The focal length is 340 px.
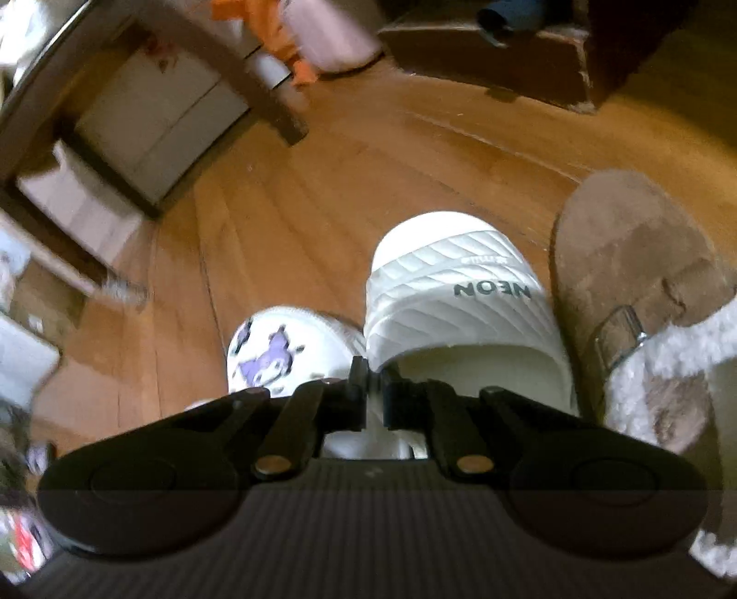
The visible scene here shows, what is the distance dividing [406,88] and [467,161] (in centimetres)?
21.8

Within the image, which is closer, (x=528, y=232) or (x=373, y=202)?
(x=528, y=232)

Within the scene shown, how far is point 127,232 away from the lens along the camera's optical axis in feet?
2.705

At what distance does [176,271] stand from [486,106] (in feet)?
1.661

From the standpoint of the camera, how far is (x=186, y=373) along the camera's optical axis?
1.147ft

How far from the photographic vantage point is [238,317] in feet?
1.139

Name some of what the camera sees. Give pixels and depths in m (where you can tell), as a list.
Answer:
- wooden floor [322,193]: 0.384 m
- white slide sandal [456,295]

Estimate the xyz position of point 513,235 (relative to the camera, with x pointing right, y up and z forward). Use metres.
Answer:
(0.102, 0.042, 0.234)

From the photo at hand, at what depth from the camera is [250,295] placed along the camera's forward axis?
35.5 centimetres

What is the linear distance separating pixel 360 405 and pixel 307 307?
21.1 centimetres

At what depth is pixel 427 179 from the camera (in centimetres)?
30.7

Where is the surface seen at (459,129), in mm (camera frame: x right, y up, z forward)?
(91, 171, 324)

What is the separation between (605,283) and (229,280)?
383mm

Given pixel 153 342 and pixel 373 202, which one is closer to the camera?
pixel 373 202

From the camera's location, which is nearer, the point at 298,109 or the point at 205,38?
the point at 205,38

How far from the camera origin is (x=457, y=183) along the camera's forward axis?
0.287 m

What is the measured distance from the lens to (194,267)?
0.466 meters

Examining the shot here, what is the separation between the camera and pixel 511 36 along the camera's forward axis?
240 mm
